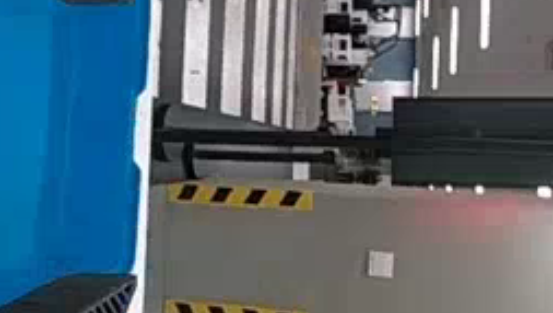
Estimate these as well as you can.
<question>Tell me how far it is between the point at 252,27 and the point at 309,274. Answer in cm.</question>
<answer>252.2 centimeters</answer>
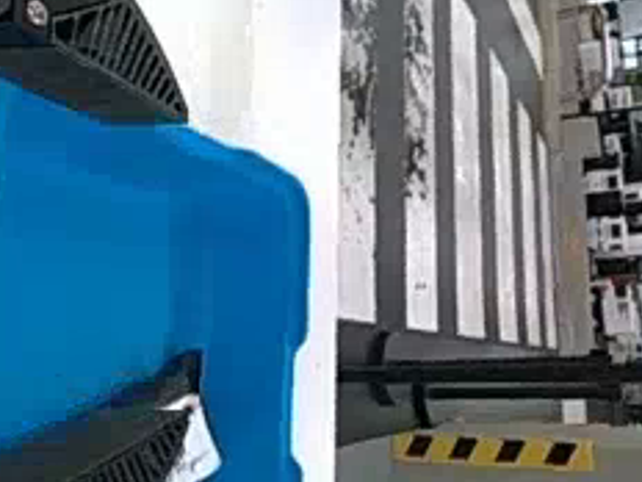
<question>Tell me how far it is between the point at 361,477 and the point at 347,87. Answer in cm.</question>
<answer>148.3 centimeters</answer>
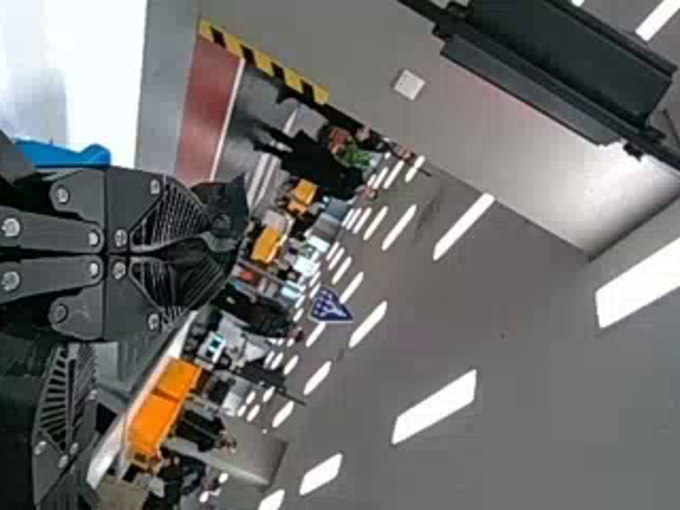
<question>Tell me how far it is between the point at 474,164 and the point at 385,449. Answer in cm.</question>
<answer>289.3 centimeters</answer>
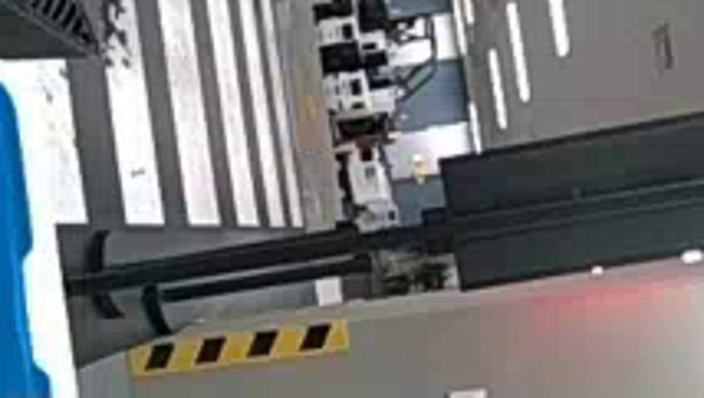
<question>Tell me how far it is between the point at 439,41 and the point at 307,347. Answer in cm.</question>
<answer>679.2 centimeters</answer>
